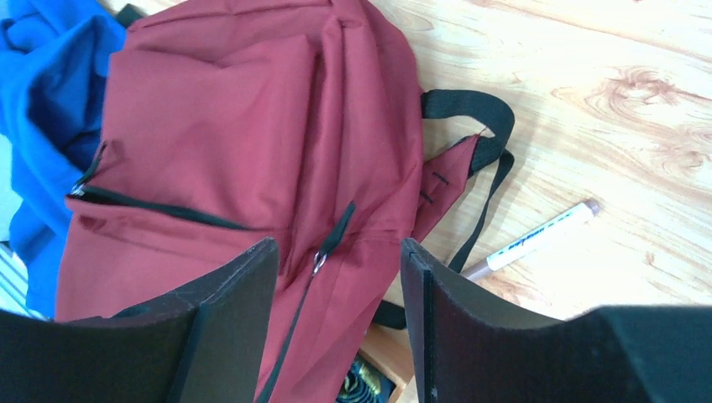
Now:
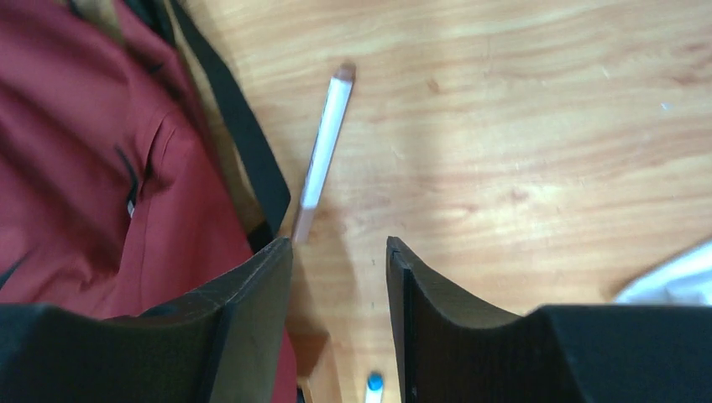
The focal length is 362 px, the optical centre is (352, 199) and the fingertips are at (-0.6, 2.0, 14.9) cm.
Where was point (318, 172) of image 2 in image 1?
[517, 252]
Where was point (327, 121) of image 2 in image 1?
[552, 229]
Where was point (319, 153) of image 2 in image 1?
[529, 242]
